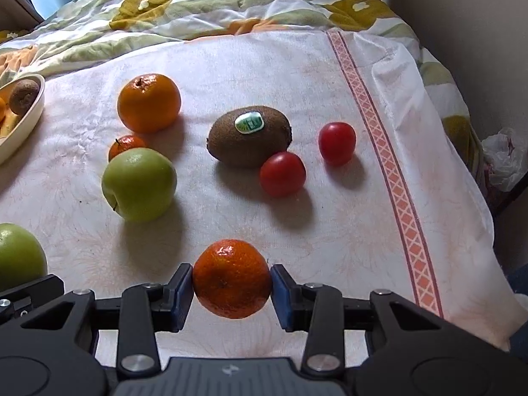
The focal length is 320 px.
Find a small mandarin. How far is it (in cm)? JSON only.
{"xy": [232, 278], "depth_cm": 12.4}
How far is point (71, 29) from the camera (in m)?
0.984
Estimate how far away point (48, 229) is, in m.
0.250
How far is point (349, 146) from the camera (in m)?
0.223
